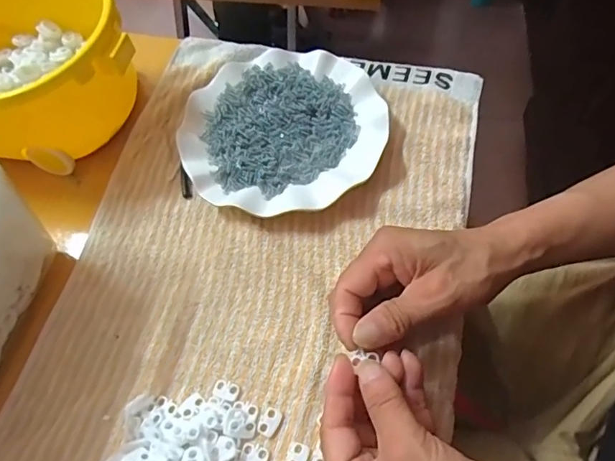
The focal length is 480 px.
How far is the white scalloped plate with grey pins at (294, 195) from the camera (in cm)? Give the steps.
Opposite edges: (176, 134), (389, 132)
True size ≈ 19.5 cm
Size in the image = √((389 - 176)² + (134 - 132)²) = 213 px
Depth = focal length · true size / size in the image = 480 · 19.5 / 213 = 43.9 cm
